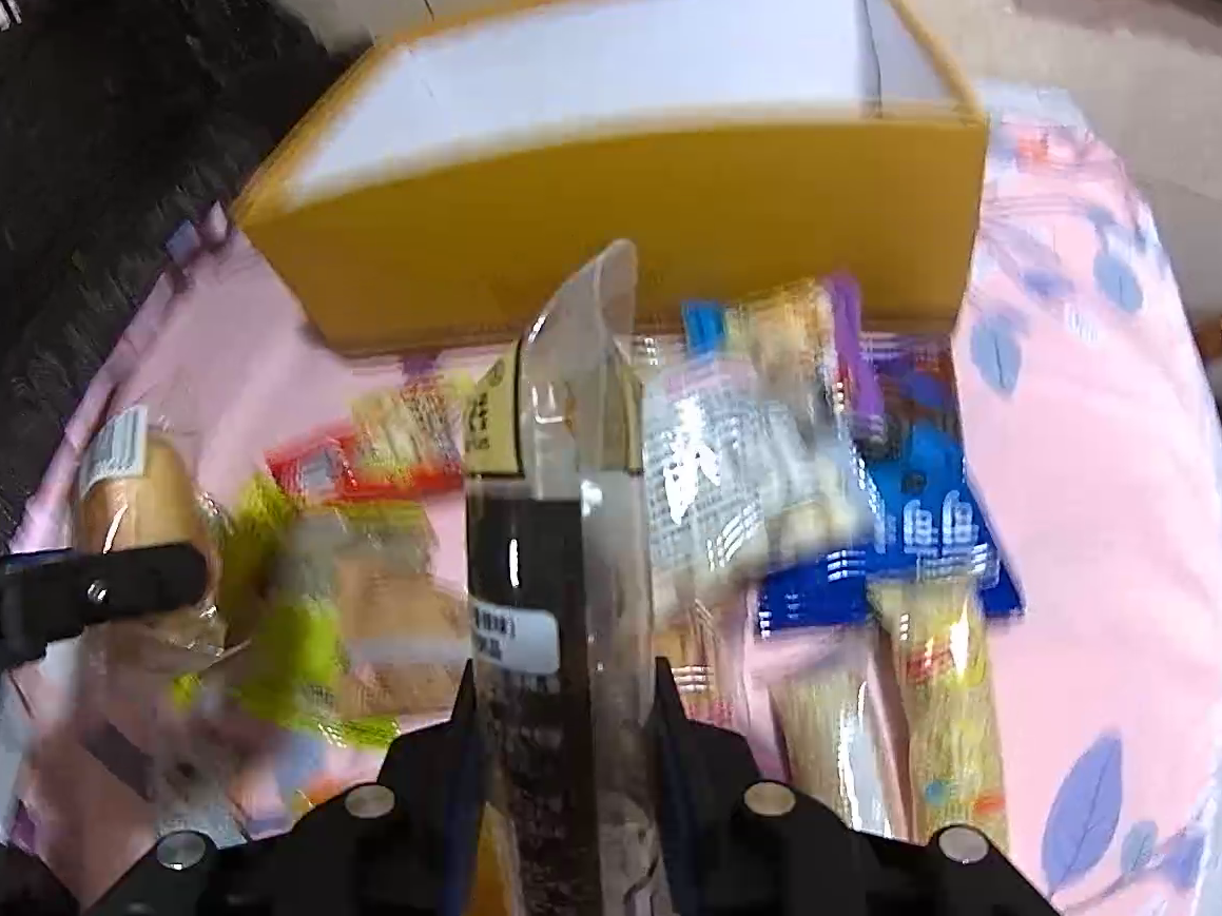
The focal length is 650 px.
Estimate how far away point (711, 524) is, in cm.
19.2
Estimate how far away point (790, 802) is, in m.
0.074
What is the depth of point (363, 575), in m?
0.258
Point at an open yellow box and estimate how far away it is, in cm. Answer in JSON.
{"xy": [632, 184], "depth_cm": 21.5}
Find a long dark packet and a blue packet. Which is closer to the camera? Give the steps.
Long dark packet: pixel (547, 627), depth ~ 9.5 cm
Blue packet: pixel (948, 553), depth ~ 19.4 cm
Compare the depths: 9.5 < 19.4
Closer to the camera: long dark packet
